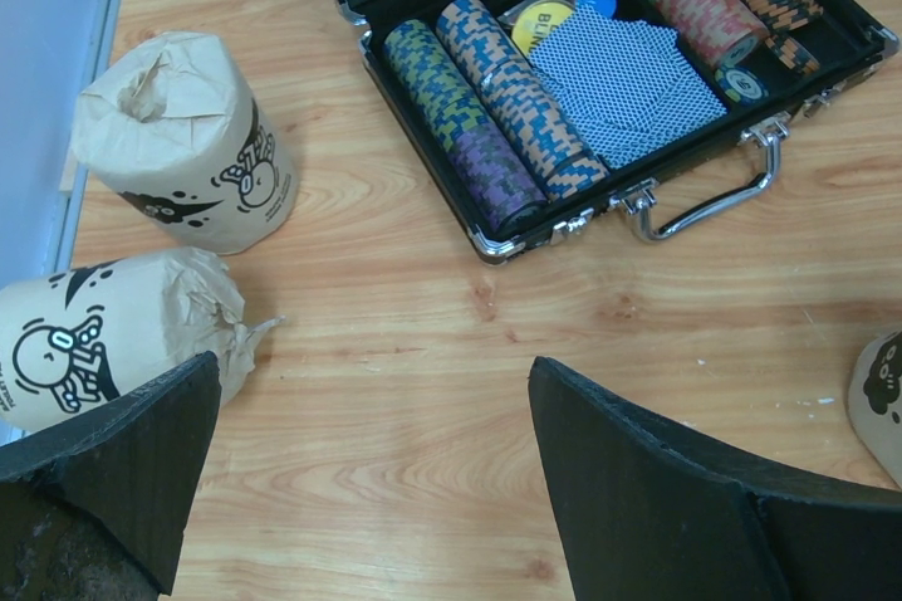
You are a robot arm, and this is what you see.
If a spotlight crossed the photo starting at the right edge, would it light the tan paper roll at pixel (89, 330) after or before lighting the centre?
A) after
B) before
A
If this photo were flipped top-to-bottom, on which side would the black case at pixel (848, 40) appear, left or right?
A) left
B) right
B
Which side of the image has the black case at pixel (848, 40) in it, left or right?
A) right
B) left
A
